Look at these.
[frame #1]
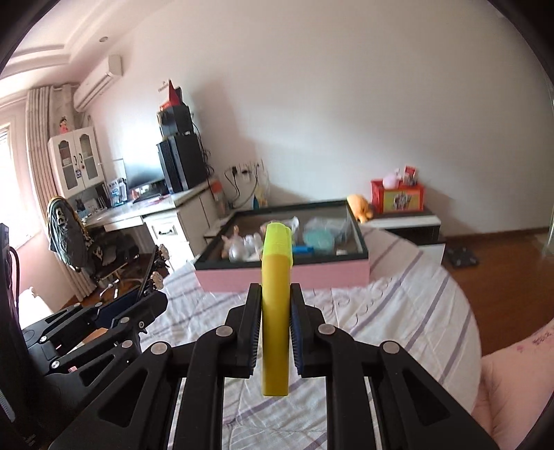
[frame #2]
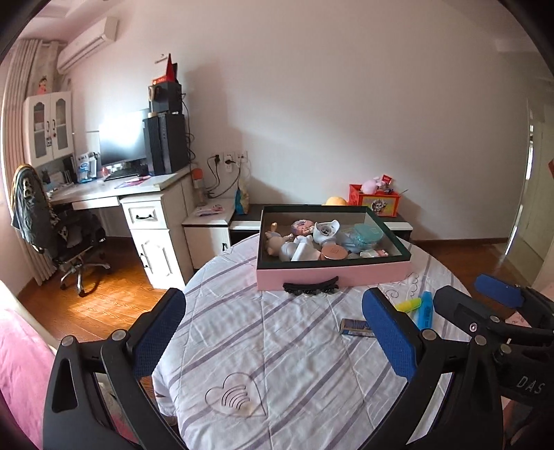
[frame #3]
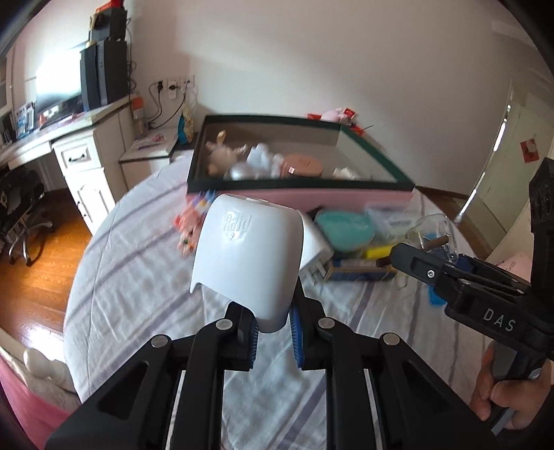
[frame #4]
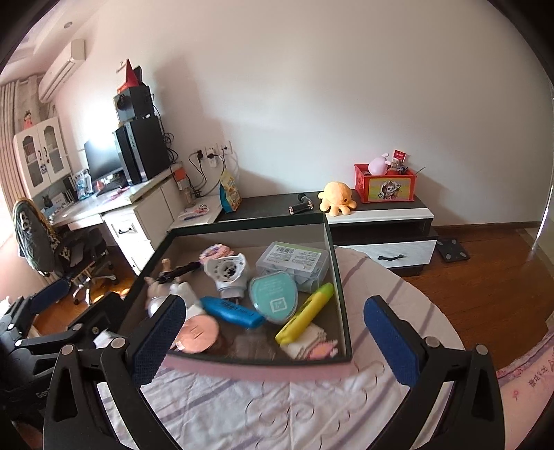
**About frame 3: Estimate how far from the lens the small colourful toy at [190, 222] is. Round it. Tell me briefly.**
Close to 17 cm.

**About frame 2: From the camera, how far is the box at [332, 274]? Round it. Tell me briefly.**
34 cm or so.

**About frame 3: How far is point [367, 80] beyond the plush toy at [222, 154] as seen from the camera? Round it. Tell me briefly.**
Around 85 cm, I think.

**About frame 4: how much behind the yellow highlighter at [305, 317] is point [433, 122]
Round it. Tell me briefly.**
I'd say 70 cm.

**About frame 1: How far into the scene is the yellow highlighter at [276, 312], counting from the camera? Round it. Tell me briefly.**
I'd estimate 10 cm.

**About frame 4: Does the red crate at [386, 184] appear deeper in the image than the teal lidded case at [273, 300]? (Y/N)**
Y.

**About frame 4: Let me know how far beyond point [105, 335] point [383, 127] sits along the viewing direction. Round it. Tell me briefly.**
Something like 77 cm.

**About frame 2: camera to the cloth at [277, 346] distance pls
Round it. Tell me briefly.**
The cloth at [277, 346] sits about 25 cm away.

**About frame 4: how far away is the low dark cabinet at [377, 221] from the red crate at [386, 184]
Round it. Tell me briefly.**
That's roughly 24 cm.

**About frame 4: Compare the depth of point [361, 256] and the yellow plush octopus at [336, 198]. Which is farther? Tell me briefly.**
The more distant is the yellow plush octopus at [336, 198].

